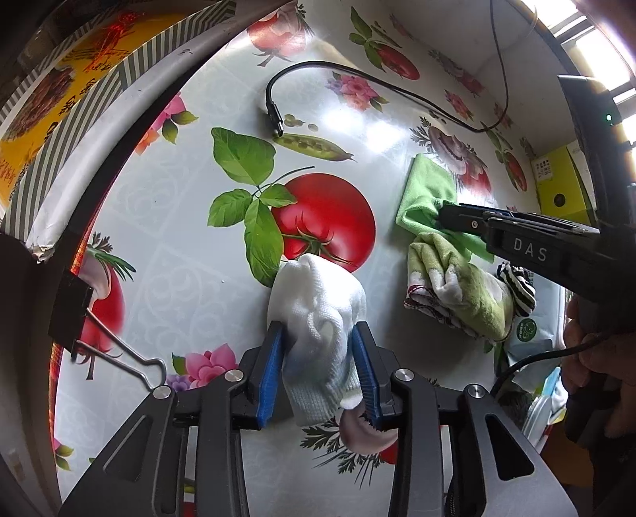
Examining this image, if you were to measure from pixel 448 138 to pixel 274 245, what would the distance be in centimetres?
22.1

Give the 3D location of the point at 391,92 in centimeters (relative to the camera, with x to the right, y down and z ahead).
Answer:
(7.6, -17.7, 19.3)

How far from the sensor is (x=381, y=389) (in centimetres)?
7.1

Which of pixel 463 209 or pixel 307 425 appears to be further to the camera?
pixel 463 209

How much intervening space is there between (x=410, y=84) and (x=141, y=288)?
12.46 inches

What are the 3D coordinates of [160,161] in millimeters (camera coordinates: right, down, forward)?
(-97, -66, 119)

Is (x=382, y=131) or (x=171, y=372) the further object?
(x=382, y=131)

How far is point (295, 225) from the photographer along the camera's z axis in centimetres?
14.4

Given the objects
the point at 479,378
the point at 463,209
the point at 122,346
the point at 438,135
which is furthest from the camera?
the point at 438,135

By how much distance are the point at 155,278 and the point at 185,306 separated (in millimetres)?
24

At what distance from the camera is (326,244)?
0.15 metres

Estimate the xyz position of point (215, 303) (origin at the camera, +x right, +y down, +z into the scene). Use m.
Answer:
(-0.055, 0.020, 0.124)

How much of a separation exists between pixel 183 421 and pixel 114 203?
5.11 inches

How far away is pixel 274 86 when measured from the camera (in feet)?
0.49

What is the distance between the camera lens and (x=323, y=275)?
115 millimetres

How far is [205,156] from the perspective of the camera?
13.1cm

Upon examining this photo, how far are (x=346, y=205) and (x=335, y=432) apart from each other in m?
0.15

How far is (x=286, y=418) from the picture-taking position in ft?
0.41

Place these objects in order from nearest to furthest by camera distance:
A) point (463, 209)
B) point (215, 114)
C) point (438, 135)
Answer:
point (215, 114) < point (463, 209) < point (438, 135)

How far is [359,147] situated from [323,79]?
78 millimetres

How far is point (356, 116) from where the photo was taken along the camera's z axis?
0.562ft

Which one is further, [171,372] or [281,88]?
[281,88]

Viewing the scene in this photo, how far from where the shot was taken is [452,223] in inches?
6.20
